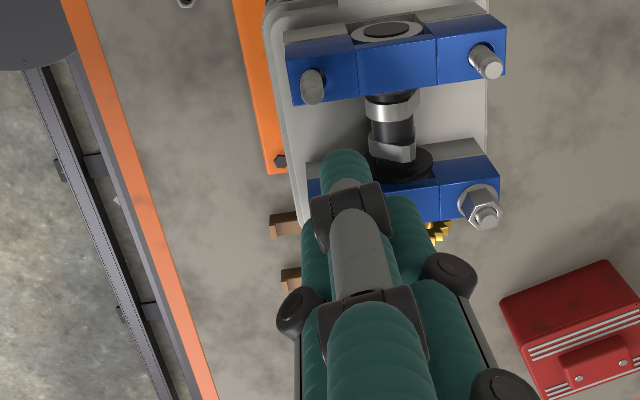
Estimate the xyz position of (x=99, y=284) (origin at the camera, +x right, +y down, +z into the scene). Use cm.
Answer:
(-59.8, 22.9, 152.7)

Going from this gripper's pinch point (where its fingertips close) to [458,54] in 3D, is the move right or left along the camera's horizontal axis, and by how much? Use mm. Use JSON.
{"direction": "right", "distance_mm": 39}

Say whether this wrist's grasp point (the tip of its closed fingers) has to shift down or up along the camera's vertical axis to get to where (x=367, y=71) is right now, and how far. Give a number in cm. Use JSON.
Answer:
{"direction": "up", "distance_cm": 5.5}

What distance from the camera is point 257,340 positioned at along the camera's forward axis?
0.575 m

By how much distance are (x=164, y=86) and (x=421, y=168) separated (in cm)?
26.3

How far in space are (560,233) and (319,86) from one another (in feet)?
1.341

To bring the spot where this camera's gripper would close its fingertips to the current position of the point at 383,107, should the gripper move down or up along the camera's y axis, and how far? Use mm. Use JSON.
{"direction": "up", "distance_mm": 45}

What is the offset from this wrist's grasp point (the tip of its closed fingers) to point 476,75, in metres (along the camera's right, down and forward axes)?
(0.046, -0.054, 0.033)

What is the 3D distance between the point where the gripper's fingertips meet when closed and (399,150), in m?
0.067

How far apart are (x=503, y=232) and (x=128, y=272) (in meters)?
1.203

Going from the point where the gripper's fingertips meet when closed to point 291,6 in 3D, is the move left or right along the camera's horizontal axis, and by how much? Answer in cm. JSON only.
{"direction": "left", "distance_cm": 2.4}

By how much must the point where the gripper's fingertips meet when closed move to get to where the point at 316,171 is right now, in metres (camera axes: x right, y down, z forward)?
(-0.013, -0.021, 0.082)

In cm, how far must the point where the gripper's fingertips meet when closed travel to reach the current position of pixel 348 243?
5.5

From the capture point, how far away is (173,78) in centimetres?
43.1

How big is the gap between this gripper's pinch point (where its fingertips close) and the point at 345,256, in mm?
58

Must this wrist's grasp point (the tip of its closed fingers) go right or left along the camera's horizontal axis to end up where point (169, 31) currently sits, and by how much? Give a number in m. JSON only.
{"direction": "left", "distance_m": 0.122}

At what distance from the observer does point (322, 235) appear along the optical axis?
135mm

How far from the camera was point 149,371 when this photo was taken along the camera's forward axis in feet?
5.422

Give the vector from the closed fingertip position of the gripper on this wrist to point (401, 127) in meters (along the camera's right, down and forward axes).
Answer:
(0.022, -0.037, 0.056)

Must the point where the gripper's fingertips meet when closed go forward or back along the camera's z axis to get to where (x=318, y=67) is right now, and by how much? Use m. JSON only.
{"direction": "forward", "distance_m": 0.029}
